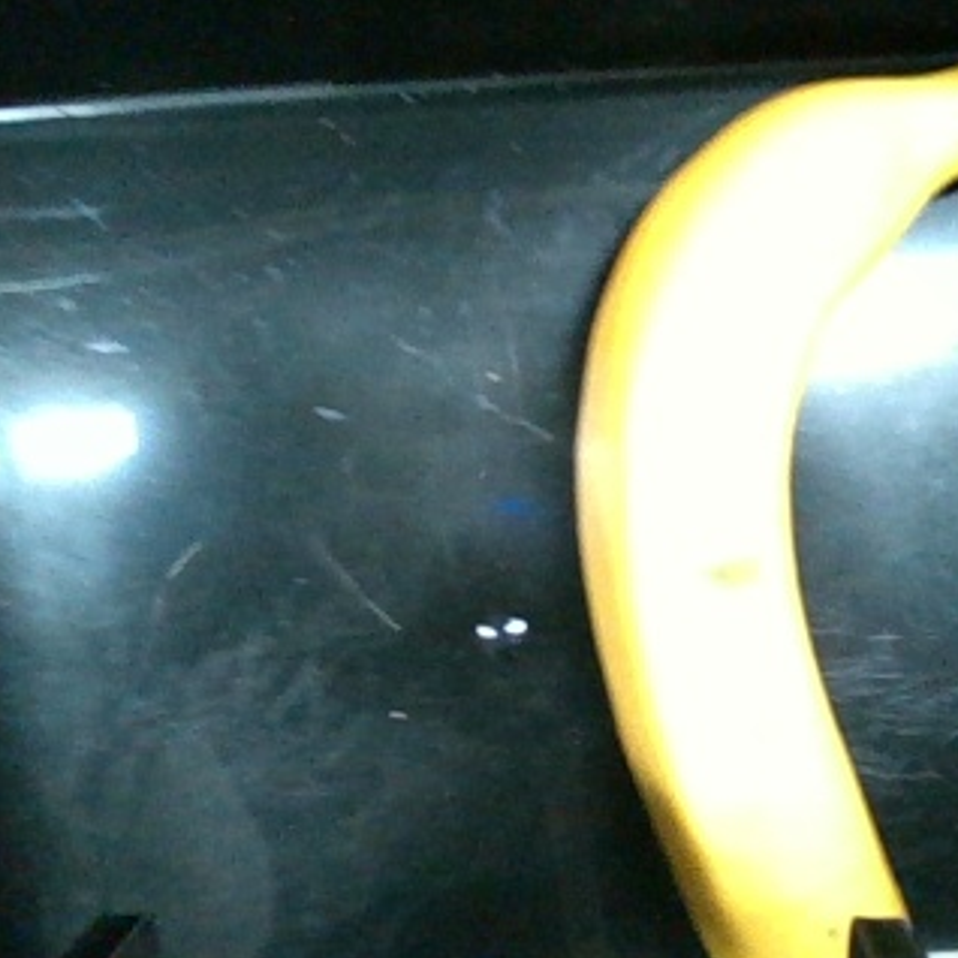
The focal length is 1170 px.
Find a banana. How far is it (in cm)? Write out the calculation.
Pixel: (802, 194)
Endpoints: (687, 909), (866, 78)
Apparent size = sqrt((866 - 687)**2 + (909 - 78)**2) = 850 px
True size ~ 15.0 cm
Distance = focal length * true size / apparent size = 1170 * 15.0 / 850 = 20.6 cm
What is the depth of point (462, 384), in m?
0.230
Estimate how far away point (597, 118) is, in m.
0.228
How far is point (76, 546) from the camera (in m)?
0.230
